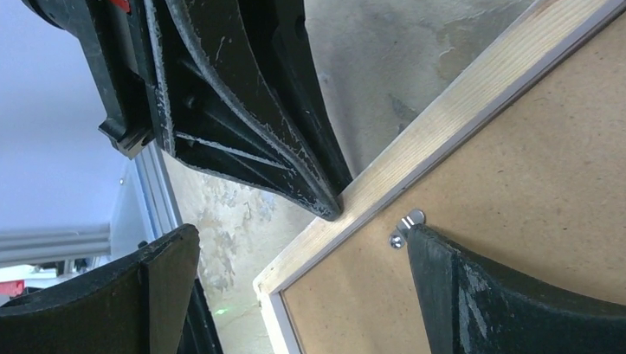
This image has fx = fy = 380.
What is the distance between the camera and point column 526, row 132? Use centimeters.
12.4 centimeters.
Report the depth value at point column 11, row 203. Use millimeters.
530 millimeters.
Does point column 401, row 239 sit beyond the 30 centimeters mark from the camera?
No.
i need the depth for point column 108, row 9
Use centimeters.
10.7 centimeters.
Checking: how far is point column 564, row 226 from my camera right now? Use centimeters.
11.6 centimeters.
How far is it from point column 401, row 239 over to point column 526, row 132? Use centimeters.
6.4 centimeters.
